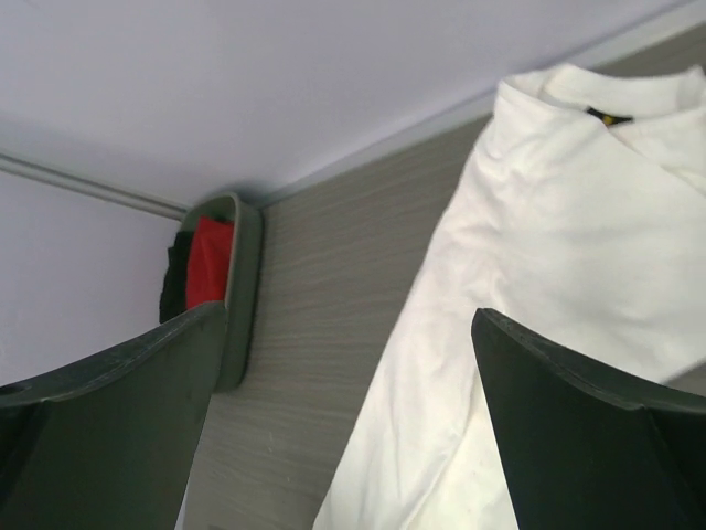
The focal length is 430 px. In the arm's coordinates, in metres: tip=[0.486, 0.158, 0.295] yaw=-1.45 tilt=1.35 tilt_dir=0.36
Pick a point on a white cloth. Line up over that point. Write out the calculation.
White cloth: at (571, 226)
Spot straight below the gripper: (603, 380)
Offset right in the image ≈ 0.001 m
Offset up in the image ≈ 0.124 m
Image right, in the arm's axes = (cos(yaw), sin(yaw)) = (cos(-1.45), sin(-1.45)) = (0.121, -0.993)
Image up, in the arm's axes = (-sin(yaw), cos(yaw)) = (0.993, 0.121)
Move = offset right * image right + offset up * image up = 0.001 * (0.121, -0.993) + 0.124 * (0.993, 0.121) = (0.123, 0.014) m
New position = tip + move = (0.486, 0.158) + (0.123, 0.014) = (0.609, 0.172) m
Length of the move = sqrt(0.123^2 + 0.014^2) = 0.124 m
Lined up before the move (within 0.02 m)? 0.124 >= 0.02, so no
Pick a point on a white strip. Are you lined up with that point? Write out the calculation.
White strip: at (685, 17)
Spot straight below the gripper: (603, 380)
Offset right in the image ≈ 0.113 m
Offset up in the image ≈ 0.274 m
Image right, in the arm's axes = (cos(yaw), sin(yaw)) = (cos(-1.45), sin(-1.45)) = (0.121, -0.993)
Image up, in the arm's axes = (-sin(yaw), cos(yaw)) = (0.993, 0.121)
Move = offset right * image right + offset up * image up = 0.113 * (0.121, -0.993) + 0.274 * (0.993, 0.121) = (0.286, -0.079) m
New position = tip + move = (0.486, 0.158) + (0.286, -0.079) = (0.772, 0.079) m
Length of the move = sqrt(0.286^2 + (-0.079)^2) = 0.297 m
Lined up (within 0.02 m)? 0.297 >= 0.02, so no
